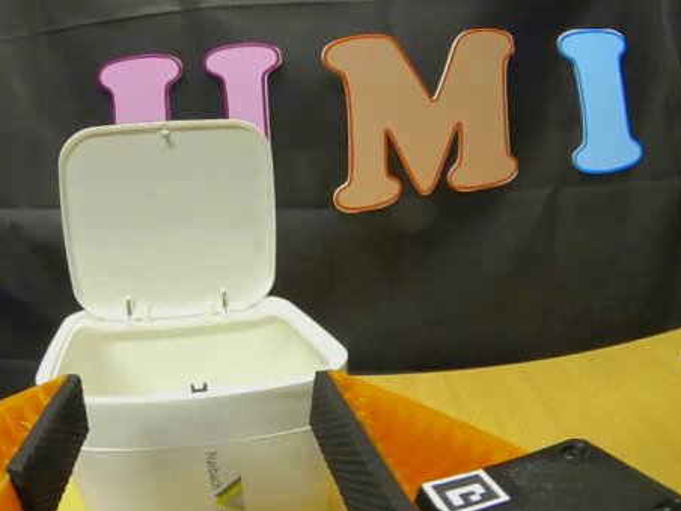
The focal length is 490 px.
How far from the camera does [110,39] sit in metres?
0.653

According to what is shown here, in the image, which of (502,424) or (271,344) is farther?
(502,424)

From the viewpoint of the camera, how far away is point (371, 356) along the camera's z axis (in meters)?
0.845

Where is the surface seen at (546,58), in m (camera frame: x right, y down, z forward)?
(0.373, -0.341, 0.699)

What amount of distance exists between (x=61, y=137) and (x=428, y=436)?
816mm

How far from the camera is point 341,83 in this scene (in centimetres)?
69.1

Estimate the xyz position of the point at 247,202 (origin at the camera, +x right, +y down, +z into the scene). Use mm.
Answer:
(-81, -52, 412)

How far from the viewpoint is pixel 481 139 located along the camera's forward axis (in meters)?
0.738

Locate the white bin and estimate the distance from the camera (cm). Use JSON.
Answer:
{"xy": [199, 462], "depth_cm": 25.5}

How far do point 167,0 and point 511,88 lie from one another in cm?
60.2

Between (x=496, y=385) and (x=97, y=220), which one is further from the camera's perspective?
(x=496, y=385)

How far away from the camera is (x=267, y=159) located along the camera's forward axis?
40.5cm

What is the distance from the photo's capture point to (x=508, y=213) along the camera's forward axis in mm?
783

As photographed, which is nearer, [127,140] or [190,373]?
[127,140]

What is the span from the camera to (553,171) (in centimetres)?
76.1

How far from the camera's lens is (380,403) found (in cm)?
13.5

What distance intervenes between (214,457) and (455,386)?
52.6cm

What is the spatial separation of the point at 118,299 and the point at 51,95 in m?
0.544
